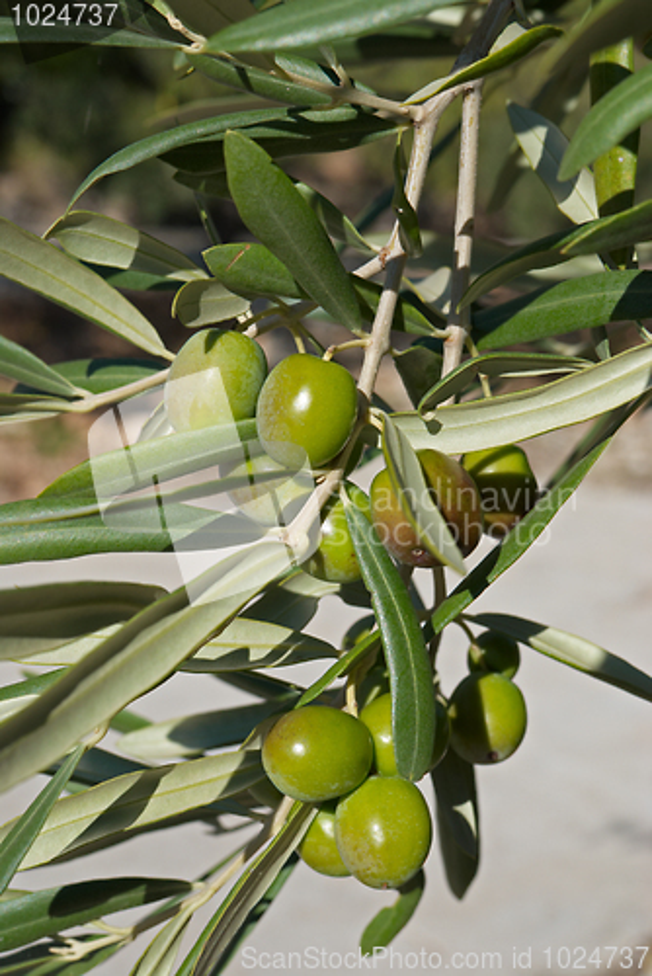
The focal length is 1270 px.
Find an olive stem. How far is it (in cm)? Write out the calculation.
Position in the image: (465, 229)
Edge pixels: (449, 401), (473, 84)
Apparent size = sqrt((473 - 449)^2 + (401 - 84)^2) = 318 px
Actual size ≈ 6.8 cm
Depth = focal length * actual size / apparent size = 1270 * 6.8 / 318 = 27.2 cm
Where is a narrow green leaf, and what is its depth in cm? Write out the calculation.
Position in the image: (399, 649)
Edge pixels: (346, 496), (426, 772)
Apparent size = sqrt((426 - 346)^2 + (772 - 496)^2) = 287 px
Actual size ≈ 5.3 cm
Depth = focal length * actual size / apparent size = 1270 * 5.3 / 287 = 23.5 cm
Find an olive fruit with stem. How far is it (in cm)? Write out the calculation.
Position in the image: (307, 410)
Edge pixels: (289, 467), (321, 360)
Apparent size = sqrt((321 - 289)^2 + (467 - 360)^2) = 112 px
Actual size ≈ 2.0 cm
Depth = focal length * actual size / apparent size = 1270 * 2.0 / 112 = 22.7 cm
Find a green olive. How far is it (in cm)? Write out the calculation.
Position in the image: (446, 498)
Edge pixels: (377, 531), (477, 488)
Apparent size = sqrt((477 - 377)^2 + (531 - 488)^2) = 109 px
Actual size ≈ 2.0 cm
Depth = focal length * actual size / apparent size = 1270 * 2.0 / 109 = 23.3 cm
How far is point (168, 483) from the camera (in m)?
0.24
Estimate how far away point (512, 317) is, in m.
0.28
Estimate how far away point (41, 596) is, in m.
0.22
